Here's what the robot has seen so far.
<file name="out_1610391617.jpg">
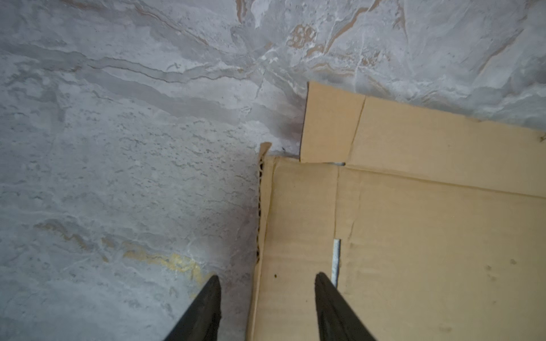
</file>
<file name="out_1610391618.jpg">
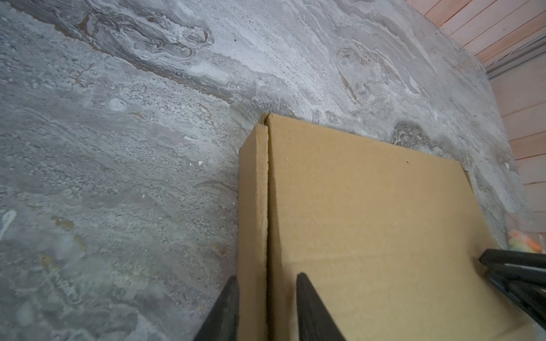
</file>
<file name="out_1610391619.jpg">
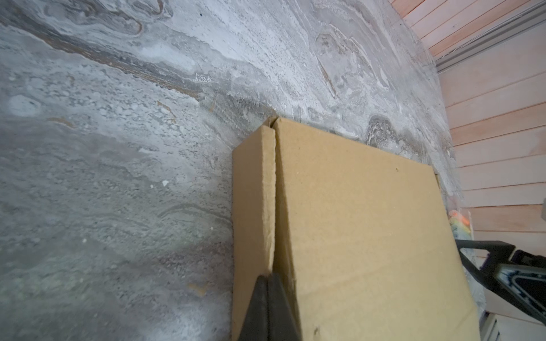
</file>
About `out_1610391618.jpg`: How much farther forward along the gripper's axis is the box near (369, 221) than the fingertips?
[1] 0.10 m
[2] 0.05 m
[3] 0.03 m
2
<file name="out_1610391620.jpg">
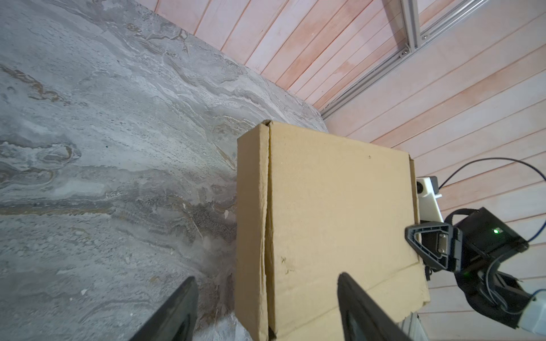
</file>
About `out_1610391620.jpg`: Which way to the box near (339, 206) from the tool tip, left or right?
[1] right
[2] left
1
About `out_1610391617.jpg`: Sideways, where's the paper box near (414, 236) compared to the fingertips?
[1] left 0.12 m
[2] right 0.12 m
2
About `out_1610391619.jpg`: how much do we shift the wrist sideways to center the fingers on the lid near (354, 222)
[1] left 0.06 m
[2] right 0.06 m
2
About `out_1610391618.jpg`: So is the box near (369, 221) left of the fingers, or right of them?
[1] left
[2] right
2
